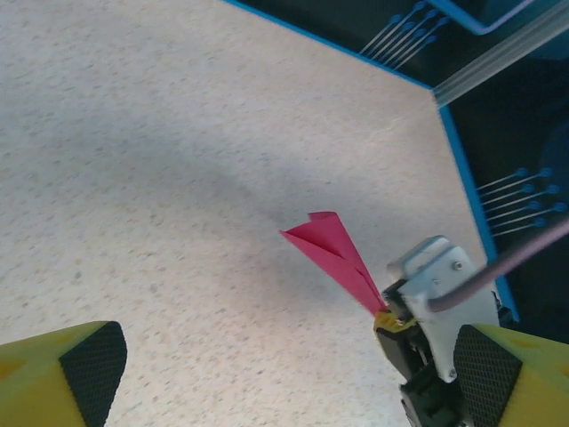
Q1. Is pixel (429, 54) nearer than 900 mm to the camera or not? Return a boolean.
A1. true

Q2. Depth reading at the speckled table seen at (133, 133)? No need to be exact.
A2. approximately 366 mm

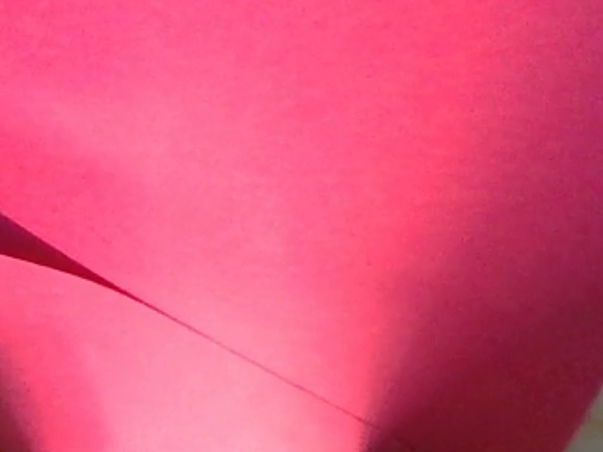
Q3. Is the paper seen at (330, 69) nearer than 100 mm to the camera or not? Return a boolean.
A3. true

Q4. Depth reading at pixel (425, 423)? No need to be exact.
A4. approximately 83 mm

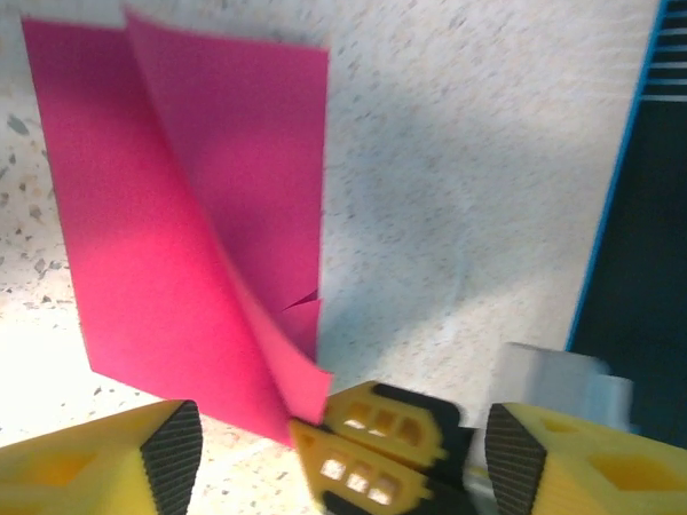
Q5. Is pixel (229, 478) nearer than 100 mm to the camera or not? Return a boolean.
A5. false

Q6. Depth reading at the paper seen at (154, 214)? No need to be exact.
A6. approximately 134 mm

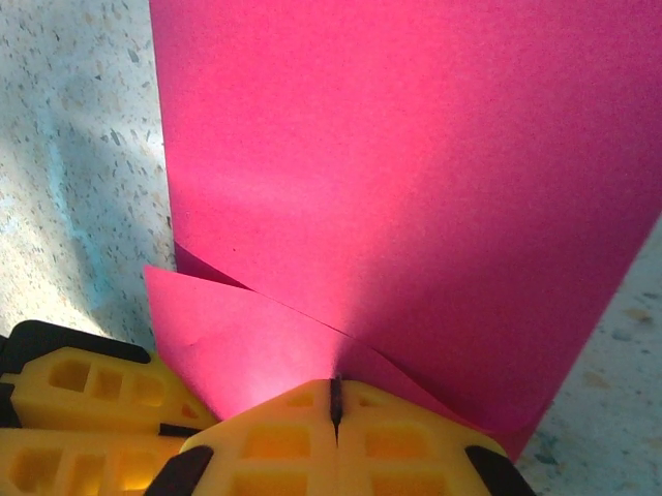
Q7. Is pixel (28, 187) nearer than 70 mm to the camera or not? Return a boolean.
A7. false

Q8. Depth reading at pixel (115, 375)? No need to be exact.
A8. approximately 125 mm

